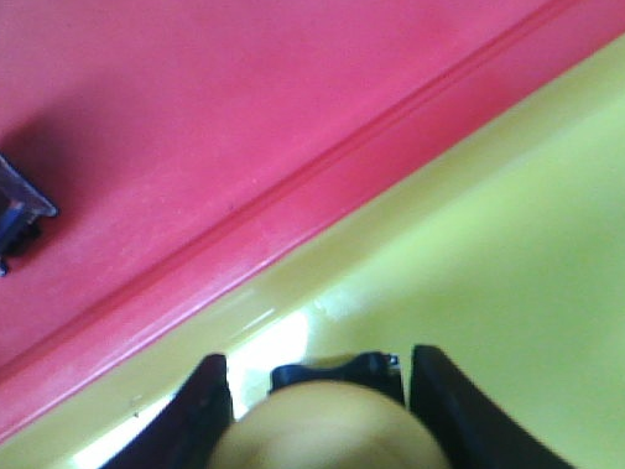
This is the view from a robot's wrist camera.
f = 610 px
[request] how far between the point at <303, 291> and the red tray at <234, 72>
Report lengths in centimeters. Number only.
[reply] 8
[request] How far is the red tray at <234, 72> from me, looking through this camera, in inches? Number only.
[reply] 8
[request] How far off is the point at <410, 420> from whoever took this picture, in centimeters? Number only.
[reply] 9
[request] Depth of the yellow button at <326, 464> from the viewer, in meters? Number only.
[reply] 0.09
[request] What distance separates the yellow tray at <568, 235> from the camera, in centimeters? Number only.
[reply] 18
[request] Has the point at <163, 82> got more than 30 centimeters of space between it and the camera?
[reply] nope
